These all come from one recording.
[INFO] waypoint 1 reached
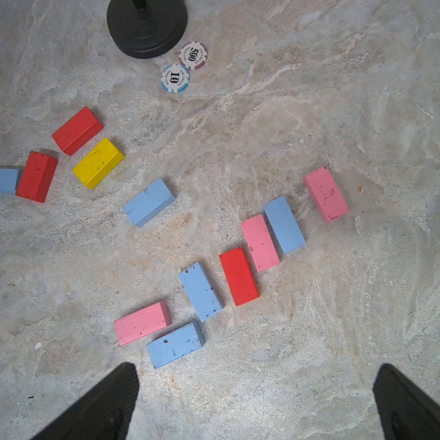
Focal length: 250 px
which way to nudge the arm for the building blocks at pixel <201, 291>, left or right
left
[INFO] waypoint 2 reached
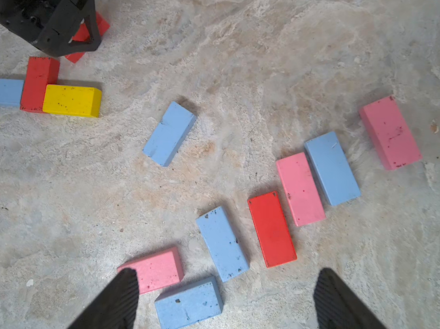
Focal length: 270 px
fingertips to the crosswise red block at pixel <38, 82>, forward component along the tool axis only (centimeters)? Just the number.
23.2
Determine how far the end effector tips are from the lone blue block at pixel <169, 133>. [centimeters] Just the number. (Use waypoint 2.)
19.5
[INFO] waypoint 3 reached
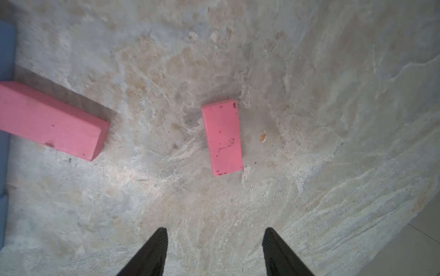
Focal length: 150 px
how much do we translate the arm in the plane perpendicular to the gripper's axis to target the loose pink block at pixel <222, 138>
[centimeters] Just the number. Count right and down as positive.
[+0.7, -3.4]
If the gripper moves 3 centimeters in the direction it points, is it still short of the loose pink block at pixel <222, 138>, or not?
Yes
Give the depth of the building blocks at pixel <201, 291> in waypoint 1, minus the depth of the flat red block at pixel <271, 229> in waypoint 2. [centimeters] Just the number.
4.1
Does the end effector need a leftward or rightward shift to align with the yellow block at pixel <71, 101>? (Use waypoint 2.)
left
